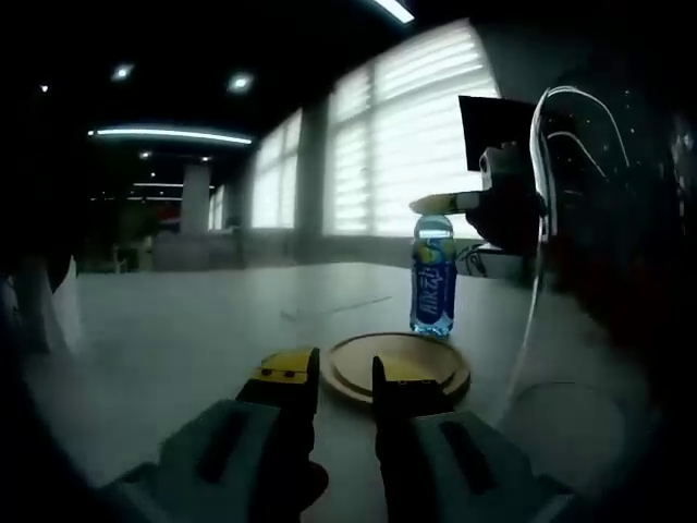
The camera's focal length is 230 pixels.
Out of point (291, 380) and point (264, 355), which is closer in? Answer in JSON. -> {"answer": "point (291, 380)"}
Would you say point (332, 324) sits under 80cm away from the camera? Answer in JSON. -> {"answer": true}
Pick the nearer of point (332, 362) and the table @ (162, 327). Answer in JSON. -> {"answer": "point (332, 362)"}
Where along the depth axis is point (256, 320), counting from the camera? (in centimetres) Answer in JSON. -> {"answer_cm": 38.2}
